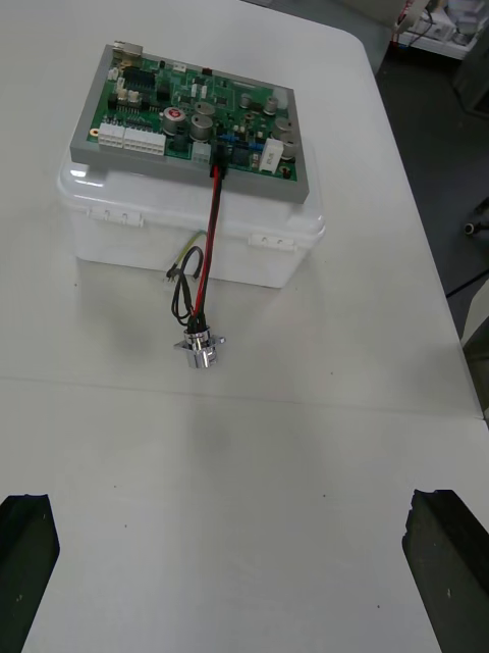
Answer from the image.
Is the plug at [217, 162] at a shallower depth than the point at [454, 120]?
Answer:
yes
Is the point at [256, 557] at a shallower depth than the point at [390, 96]?
Answer:
yes
Is the point at [319, 231] at a shallower depth than the point at [455, 363]?
Answer:
yes
Is the point at [444, 468] at a shallower depth than the point at [193, 335]?
Answer:
no
If I drew a straight line from the point at [193, 335] to the plug at [217, 162], how long would it be, in meters?
Answer:
about 0.139 metres
So how far is the point at [444, 468] from the point at [390, 96], in meters?
Answer:
about 2.421 metres
